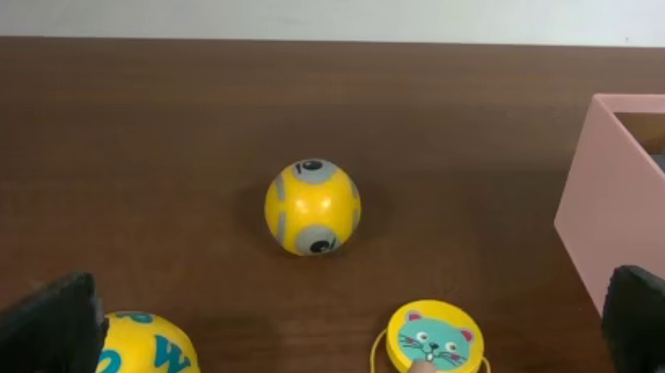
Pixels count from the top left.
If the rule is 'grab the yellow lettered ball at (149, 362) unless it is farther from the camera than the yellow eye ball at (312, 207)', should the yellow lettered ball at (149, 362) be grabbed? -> yes
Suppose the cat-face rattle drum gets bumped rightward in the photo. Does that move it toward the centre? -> no
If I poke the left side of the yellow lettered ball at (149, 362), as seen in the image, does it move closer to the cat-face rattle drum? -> yes
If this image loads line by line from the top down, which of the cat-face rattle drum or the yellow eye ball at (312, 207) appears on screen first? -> the yellow eye ball
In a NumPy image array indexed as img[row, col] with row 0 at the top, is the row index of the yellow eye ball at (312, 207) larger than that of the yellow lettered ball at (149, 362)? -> no
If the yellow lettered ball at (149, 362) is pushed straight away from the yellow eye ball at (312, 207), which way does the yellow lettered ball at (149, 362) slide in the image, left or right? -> left
